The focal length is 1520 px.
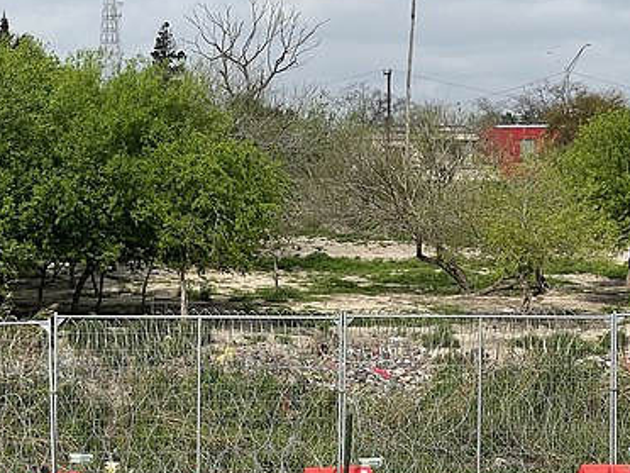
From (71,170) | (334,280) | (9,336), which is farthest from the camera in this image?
(334,280)

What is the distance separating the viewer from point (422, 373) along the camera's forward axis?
1956 cm

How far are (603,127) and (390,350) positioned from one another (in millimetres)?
32162

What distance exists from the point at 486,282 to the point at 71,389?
1432 inches

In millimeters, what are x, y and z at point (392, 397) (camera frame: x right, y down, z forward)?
(979, 2043, 19328)

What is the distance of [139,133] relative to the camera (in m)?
42.5

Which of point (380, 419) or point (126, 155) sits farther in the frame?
point (126, 155)

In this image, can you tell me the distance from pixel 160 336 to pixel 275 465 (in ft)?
7.12

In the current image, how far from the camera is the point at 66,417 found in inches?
721

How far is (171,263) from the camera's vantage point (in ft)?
135

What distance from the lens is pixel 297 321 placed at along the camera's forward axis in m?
18.9

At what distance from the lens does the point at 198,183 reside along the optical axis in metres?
40.5

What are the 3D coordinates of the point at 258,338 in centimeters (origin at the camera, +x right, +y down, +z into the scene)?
(-70, 125, 1876)

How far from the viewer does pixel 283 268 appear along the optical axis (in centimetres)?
5979

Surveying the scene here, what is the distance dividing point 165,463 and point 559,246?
27.9m

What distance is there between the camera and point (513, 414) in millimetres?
19203

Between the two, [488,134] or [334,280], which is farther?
[488,134]

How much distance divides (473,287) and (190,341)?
3513 centimetres

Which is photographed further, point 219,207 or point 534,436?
point 219,207

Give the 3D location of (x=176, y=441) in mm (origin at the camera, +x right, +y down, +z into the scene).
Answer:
(-1668, 2479, 18294)

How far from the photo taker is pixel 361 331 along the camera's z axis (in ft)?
63.3

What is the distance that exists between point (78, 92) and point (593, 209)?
626 inches

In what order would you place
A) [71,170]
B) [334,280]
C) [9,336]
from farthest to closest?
[334,280]
[71,170]
[9,336]
